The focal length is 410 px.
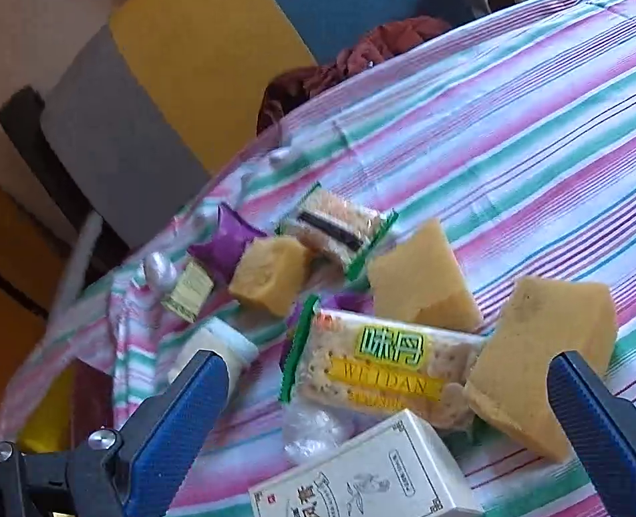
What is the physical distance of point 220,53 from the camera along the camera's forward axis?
843 mm

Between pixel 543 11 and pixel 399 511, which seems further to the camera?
pixel 543 11

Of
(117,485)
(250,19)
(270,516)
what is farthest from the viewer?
(250,19)

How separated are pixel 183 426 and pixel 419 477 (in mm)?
103

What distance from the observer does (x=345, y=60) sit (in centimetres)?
60.0

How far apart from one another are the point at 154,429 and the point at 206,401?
2.3 cm

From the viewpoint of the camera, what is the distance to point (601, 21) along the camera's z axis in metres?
0.30

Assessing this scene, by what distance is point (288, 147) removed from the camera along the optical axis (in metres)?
0.46

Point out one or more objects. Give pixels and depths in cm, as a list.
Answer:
- white box (363, 492): 15.6 cm

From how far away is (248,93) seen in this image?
89.7cm

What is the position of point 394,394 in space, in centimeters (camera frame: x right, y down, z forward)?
(3.6, 6.8, 19.5)

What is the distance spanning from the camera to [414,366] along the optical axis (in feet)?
0.65

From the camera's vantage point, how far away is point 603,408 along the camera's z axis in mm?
72

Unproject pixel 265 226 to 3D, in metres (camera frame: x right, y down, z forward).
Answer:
(-0.054, -0.032, 0.418)

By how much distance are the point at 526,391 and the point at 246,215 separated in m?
0.34

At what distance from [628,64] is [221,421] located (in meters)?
0.46

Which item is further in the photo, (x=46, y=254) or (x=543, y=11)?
(x=46, y=254)

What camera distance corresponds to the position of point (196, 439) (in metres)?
0.10
